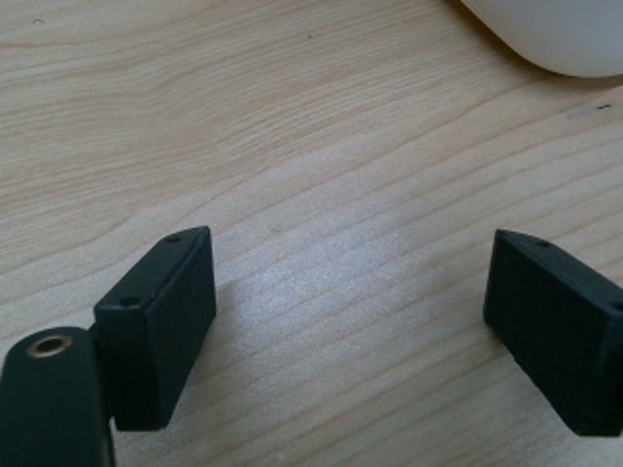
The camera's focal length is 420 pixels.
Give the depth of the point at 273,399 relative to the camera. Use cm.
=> 9.5 cm or so.
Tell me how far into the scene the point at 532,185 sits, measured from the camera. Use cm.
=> 12.4 cm from the camera.
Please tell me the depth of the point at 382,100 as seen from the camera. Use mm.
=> I'd estimate 141 mm.
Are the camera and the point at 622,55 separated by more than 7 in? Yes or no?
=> No
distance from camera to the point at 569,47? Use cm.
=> The camera is 13.1 cm from the point at 569,47.
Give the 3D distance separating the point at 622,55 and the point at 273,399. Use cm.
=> ~14.3 cm
